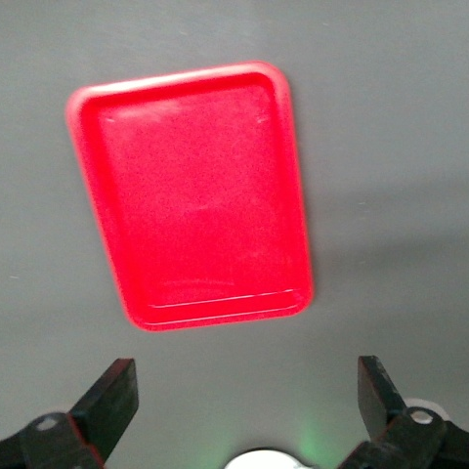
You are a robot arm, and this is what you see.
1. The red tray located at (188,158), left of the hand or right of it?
Left
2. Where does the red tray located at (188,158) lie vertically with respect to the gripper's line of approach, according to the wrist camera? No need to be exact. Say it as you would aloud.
Up: fourteen centimetres
